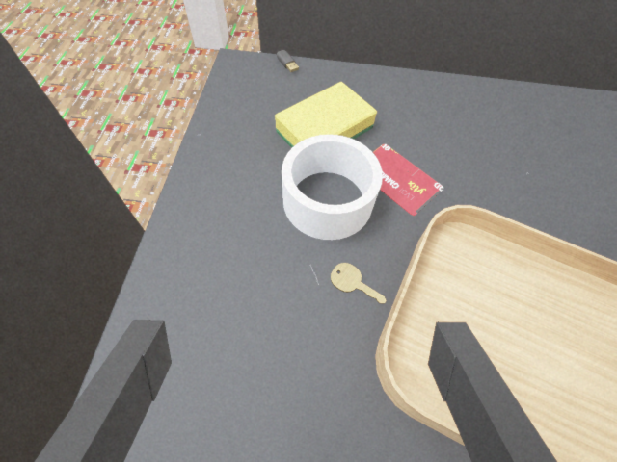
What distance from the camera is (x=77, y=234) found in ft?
2.470

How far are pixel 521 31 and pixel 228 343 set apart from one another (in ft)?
2.563

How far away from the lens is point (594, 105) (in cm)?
46.2

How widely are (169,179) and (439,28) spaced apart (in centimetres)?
62.3

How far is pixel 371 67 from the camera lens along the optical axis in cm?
48.4

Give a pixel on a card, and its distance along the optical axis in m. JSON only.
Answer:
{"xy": [405, 181], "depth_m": 0.388}

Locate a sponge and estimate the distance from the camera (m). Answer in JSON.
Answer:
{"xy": [326, 115], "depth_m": 0.397}

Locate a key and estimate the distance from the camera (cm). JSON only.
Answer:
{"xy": [352, 281], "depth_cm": 32.5}

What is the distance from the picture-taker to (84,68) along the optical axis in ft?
5.184

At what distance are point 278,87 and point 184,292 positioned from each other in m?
0.287

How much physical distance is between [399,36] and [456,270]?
1.924 ft

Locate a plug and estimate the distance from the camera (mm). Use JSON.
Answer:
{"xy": [287, 61], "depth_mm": 468}

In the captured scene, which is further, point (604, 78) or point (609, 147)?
point (604, 78)

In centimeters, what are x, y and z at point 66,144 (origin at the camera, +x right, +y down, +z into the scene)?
(-46.7, -16.6, 68.8)

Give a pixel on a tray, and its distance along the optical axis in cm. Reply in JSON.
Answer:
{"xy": [519, 322], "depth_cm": 31.1}

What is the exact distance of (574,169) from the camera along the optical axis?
15.97 inches

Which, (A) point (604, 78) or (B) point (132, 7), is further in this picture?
(B) point (132, 7)

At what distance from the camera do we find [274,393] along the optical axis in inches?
10.98

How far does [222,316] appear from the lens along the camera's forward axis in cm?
30.8

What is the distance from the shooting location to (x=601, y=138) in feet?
1.420

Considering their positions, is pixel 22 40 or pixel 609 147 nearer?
pixel 609 147

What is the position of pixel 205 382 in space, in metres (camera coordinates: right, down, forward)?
(-0.081, 0.120, 0.281)
